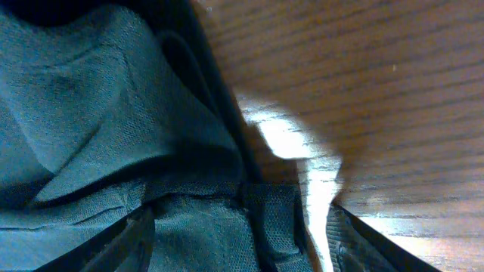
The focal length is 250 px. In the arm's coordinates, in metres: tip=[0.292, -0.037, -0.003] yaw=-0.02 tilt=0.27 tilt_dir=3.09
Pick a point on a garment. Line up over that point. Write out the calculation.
Garment: pixel (118, 143)
Spot straight below the gripper: (239, 224)
Gap right in the picture ≈ -0.048 m
Gap up in the picture ≈ 0.029 m
Picture right, in the arm's axes = (cos(yaw), sin(yaw)) = (cos(-0.02), sin(-0.02)) = (1.000, -0.020)
Picture up, in the arm's axes = (-sin(yaw), cos(yaw)) = (0.020, 1.000)
Move = gap right × picture right + gap up × picture up = -0.048 × (1.000, -0.020) + 0.029 × (0.020, 1.000) = (-0.047, 0.030) m
Target = tip + move = (0.292, -0.037) + (-0.047, 0.030) = (0.245, -0.007) m
Distance to move = √((-0.047)² + 0.030²) = 0.056 m
Lined up before the move (within 0.02 m)? 0.056 ≥ 0.02, so no
